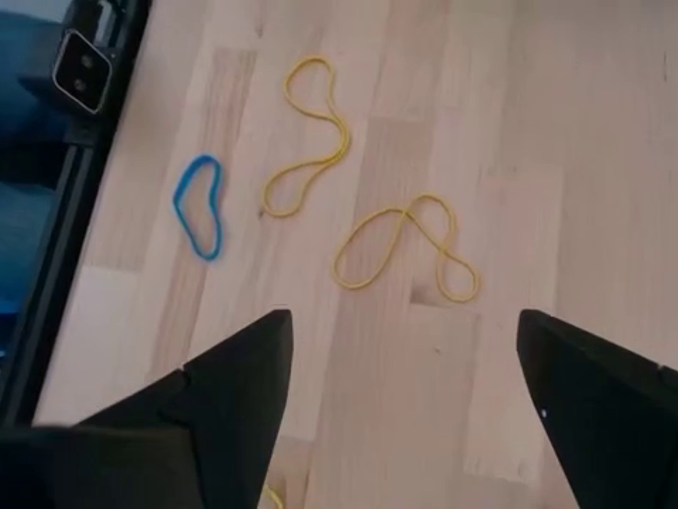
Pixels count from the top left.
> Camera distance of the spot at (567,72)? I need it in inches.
Looks like 13 in.
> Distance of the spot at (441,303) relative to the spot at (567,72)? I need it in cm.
Estimated: 19 cm.
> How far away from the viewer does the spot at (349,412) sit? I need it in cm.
Its depth is about 29 cm.
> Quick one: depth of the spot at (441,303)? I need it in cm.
About 30 cm.
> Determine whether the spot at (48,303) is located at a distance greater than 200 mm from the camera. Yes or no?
yes
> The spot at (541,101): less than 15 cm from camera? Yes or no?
no
